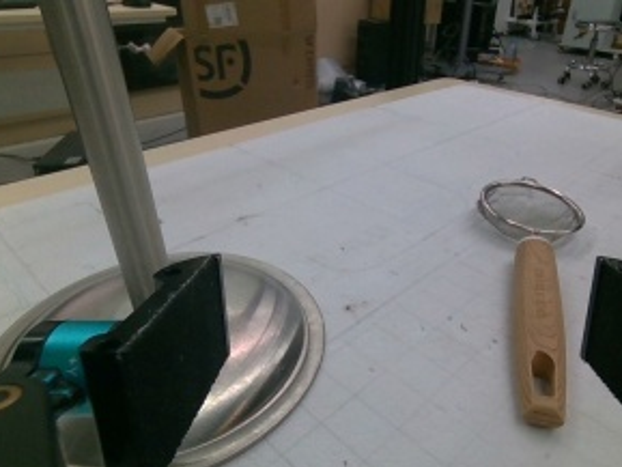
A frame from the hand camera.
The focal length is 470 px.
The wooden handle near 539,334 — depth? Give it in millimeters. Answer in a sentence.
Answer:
The distance from the camera to the wooden handle near 539,334 is 211 millimeters.
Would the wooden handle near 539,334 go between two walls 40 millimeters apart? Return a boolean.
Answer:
true
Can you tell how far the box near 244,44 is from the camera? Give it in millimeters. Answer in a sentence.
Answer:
Measured from the camera, the box near 244,44 is 1694 millimeters away.
